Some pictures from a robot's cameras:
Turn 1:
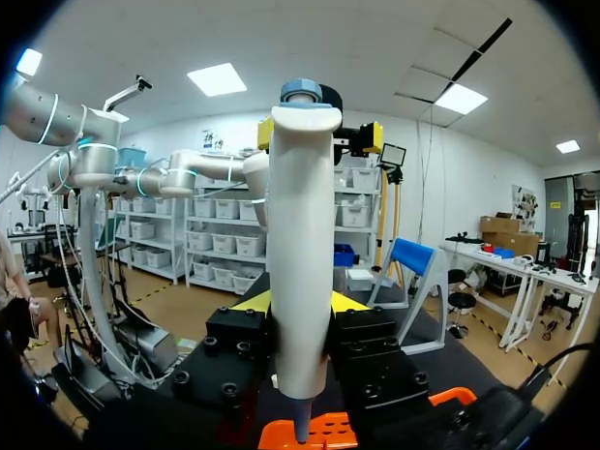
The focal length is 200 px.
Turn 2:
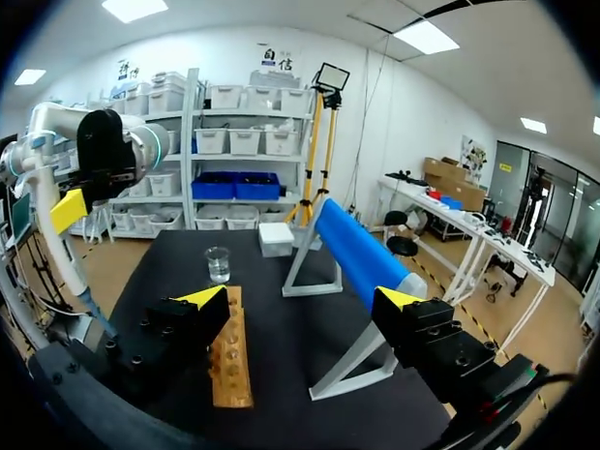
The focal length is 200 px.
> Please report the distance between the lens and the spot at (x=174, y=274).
0.52 meters.
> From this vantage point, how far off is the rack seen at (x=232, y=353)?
0.26 meters.
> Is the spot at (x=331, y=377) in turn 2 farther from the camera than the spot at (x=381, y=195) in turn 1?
No.
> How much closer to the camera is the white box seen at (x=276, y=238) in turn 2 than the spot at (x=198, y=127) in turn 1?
2.16 meters.
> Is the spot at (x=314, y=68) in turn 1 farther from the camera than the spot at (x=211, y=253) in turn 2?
Yes.
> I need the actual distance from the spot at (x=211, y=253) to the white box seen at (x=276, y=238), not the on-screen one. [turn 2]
0.22 meters.
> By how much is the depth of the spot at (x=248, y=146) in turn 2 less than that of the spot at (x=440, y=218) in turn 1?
0.91 meters.
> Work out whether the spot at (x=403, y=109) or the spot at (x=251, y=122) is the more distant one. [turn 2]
The spot at (x=403, y=109).
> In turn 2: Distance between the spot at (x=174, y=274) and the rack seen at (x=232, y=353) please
0.38 meters.
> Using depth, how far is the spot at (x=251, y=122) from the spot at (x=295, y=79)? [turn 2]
0.74 meters.
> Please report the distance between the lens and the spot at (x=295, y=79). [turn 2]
1.96 meters.
